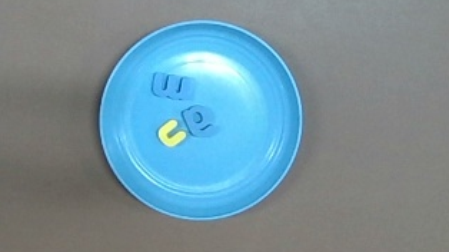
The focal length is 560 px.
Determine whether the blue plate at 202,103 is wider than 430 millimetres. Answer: no
